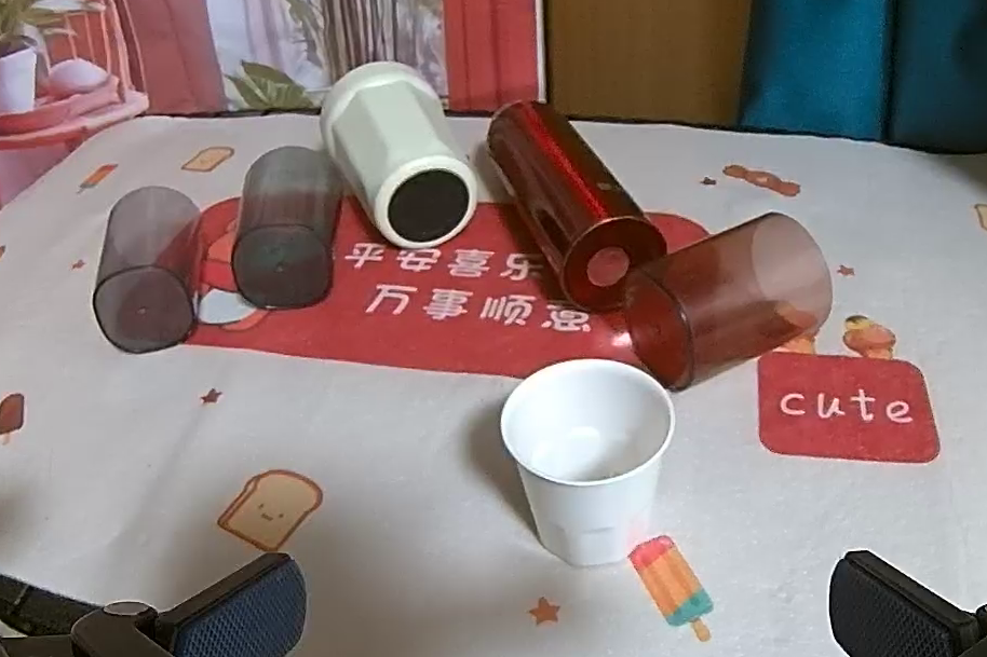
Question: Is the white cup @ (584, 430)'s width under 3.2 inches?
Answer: yes

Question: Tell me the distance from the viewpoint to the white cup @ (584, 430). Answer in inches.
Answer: 13.5

